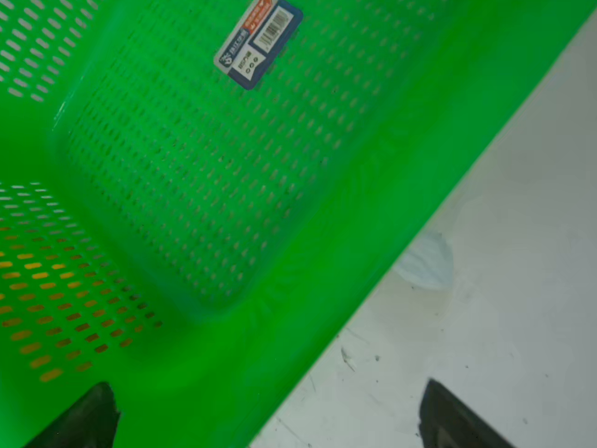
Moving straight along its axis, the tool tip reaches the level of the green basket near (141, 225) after 5.0 inches.
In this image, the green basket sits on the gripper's left.
